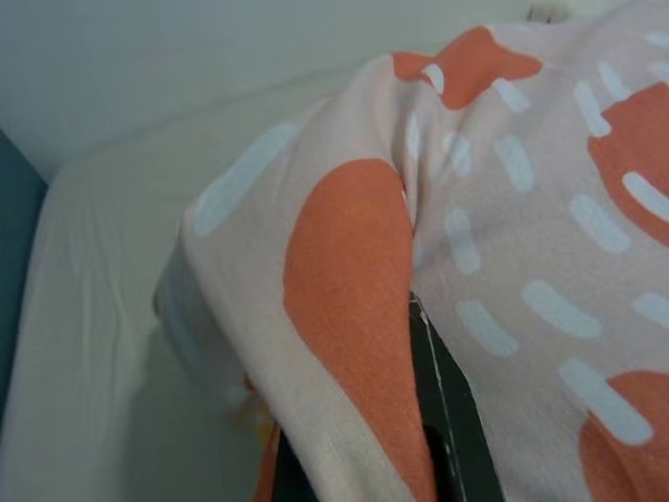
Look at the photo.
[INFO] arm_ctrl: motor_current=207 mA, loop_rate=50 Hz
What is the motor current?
The motor current is 207 mA.
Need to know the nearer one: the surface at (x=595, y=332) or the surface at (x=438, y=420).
The surface at (x=438, y=420)
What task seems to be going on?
Handling a patterned cloth
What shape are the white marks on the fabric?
They are short dashes with rounded ends.
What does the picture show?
A gripper's dark jaws are at a pale pink cloth with orange patches and white dashes, lying on a light surface.
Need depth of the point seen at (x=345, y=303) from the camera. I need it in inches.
~3.0 in
